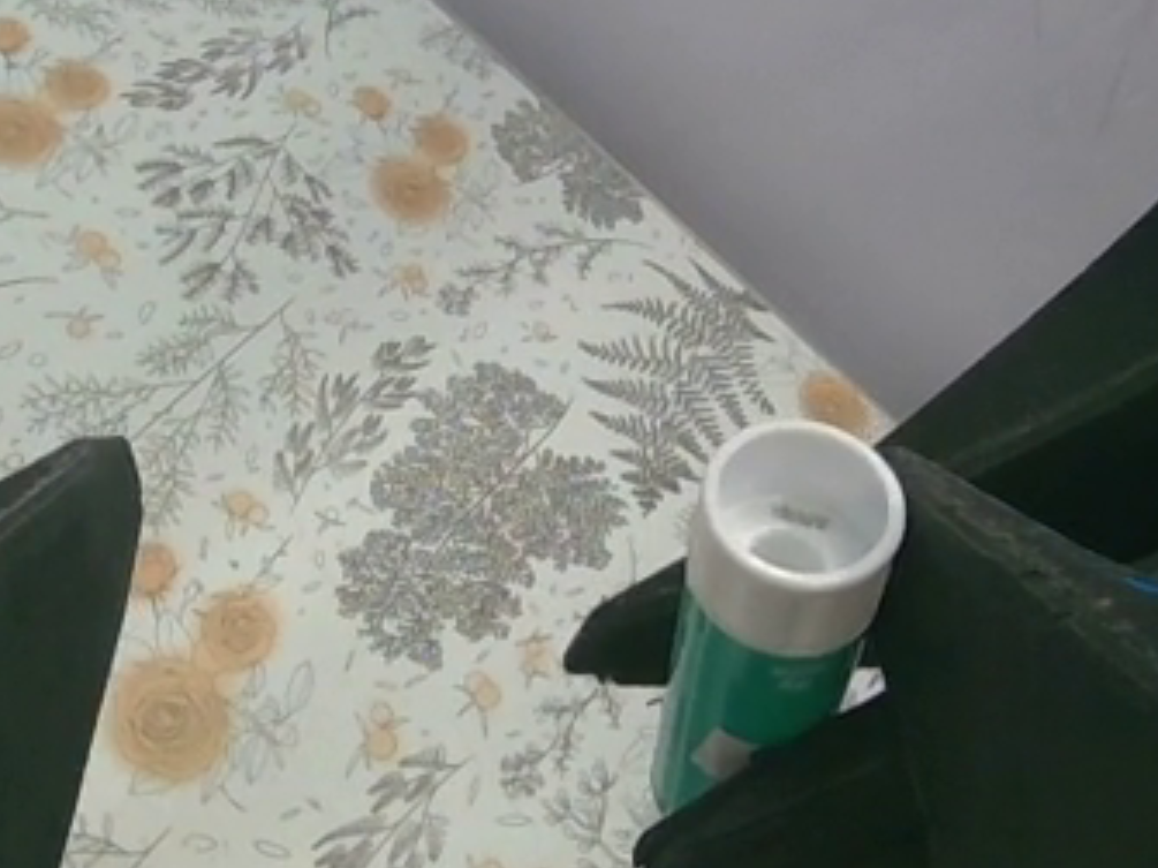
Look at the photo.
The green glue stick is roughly 17 millimeters across.
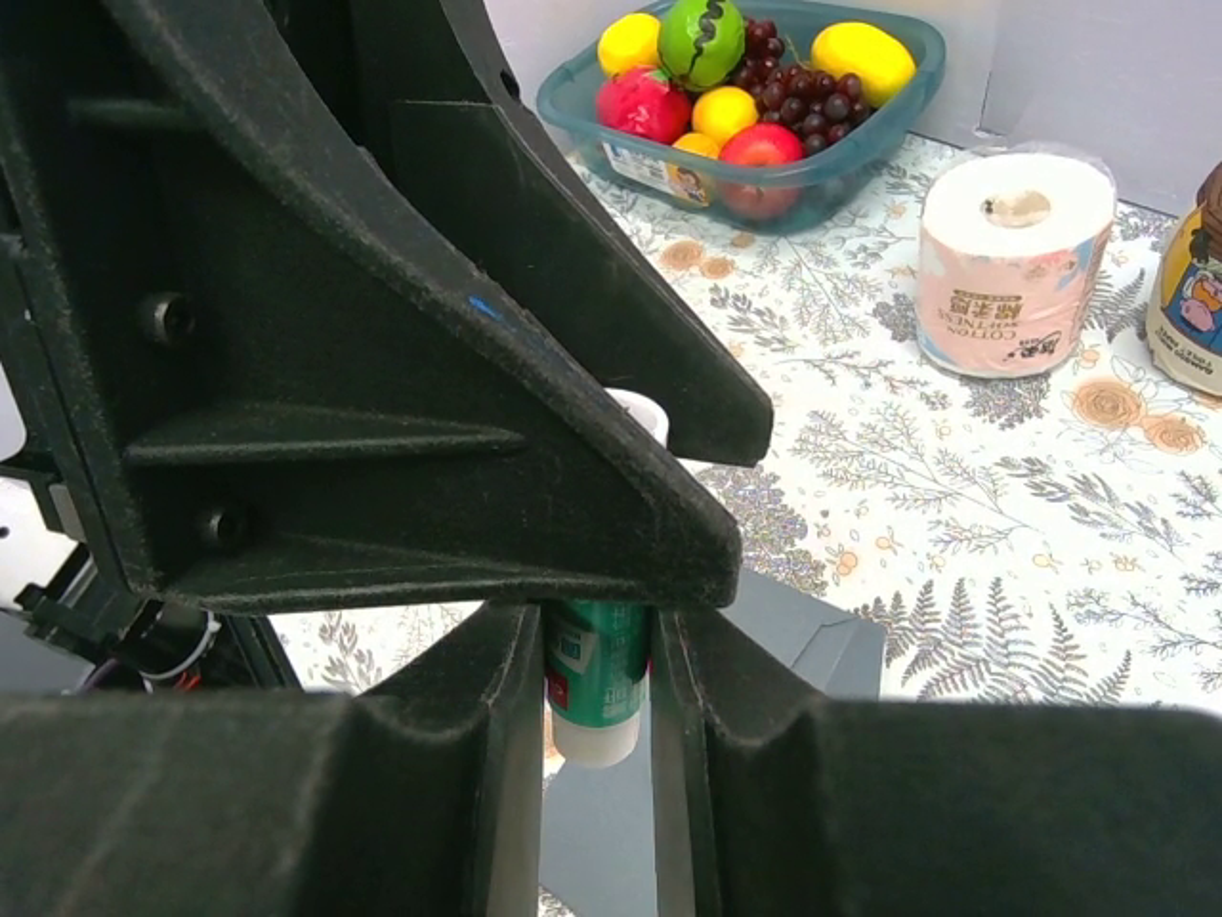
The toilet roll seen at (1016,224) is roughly 102 millimeters across.
